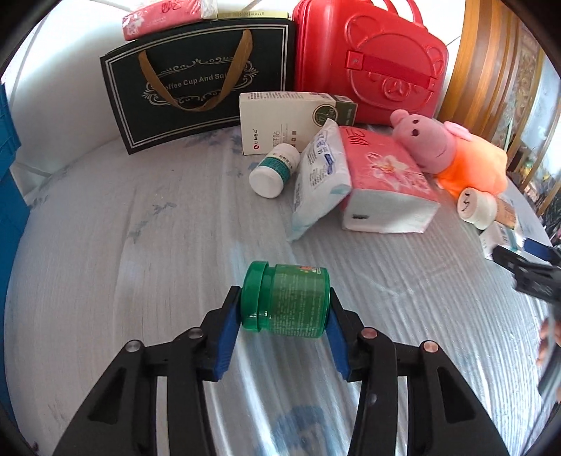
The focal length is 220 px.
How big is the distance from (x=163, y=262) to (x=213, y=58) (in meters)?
0.26

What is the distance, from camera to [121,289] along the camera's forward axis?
145 mm

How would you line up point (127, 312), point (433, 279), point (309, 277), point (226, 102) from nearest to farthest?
point (309, 277) → point (127, 312) → point (433, 279) → point (226, 102)

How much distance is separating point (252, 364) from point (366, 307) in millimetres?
93

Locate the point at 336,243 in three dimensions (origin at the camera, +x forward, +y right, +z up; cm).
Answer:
(18.2, 4.9, -0.5)

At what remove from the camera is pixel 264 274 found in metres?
0.11

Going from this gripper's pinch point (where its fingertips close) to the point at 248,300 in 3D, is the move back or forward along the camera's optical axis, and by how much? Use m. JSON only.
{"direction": "back", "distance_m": 0.031}

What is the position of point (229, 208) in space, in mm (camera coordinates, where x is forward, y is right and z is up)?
(201, -48, 28)

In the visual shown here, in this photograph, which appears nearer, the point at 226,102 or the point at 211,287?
the point at 211,287

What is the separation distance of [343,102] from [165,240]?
0.24 m

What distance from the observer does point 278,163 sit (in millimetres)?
196

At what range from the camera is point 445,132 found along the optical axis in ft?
0.58

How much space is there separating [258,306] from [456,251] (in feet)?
0.73

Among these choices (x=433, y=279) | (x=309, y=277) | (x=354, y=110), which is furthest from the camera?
(x=354, y=110)

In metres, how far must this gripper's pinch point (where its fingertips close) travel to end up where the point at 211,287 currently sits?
0.06

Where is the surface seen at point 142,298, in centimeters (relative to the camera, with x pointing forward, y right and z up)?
(14.3, -11.0, -4.9)

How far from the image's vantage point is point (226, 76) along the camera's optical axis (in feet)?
0.74

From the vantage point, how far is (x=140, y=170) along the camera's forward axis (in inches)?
9.51

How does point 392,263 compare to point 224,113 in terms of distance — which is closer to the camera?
point 392,263

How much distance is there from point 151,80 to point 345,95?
0.27 m

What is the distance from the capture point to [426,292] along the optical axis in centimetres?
15.4

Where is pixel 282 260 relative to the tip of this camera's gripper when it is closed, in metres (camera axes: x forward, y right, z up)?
(0.039, 0.002, 0.016)

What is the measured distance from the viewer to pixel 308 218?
6.26 inches

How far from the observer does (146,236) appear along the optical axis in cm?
17.8

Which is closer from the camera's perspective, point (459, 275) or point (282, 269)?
point (282, 269)

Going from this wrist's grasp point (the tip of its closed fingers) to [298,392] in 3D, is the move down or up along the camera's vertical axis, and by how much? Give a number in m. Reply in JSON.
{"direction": "down", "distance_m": 0.065}

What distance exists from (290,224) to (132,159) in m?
0.27
